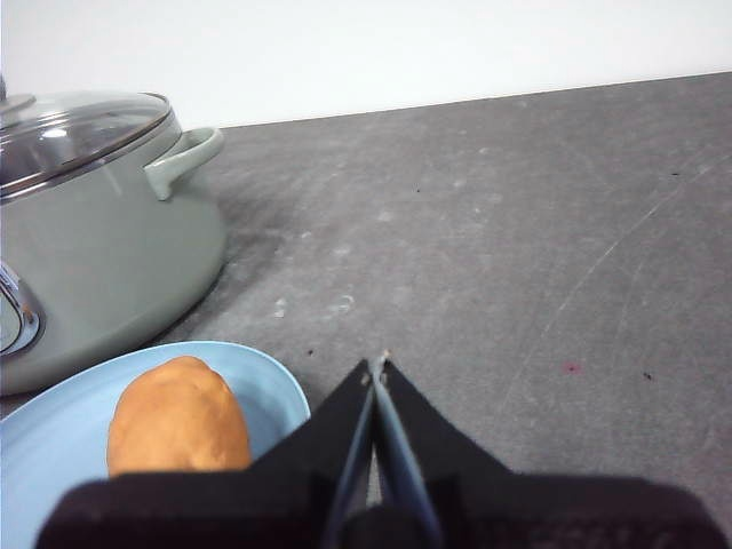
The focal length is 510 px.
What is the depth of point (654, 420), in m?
0.246
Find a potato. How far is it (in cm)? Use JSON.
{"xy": [177, 418], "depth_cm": 22.4}
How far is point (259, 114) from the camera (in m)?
0.809
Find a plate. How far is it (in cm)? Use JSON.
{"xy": [68, 413], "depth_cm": 30.7}
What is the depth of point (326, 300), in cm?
38.1
